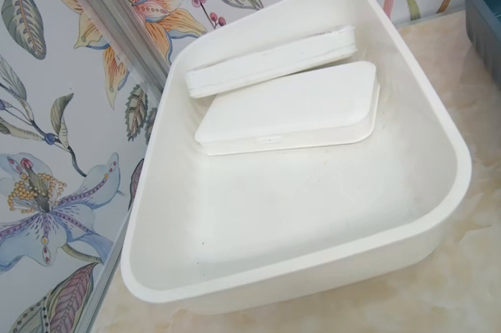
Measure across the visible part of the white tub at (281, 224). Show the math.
Actual size ~ 24.3 cm
Edge pixels: (130, 225), (436, 93)
Size in pixels = sqrt((436 - 130)**2 + (225 - 93)**2) = 333 px
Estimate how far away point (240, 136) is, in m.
0.34
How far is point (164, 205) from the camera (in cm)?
30.0
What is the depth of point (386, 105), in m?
0.32
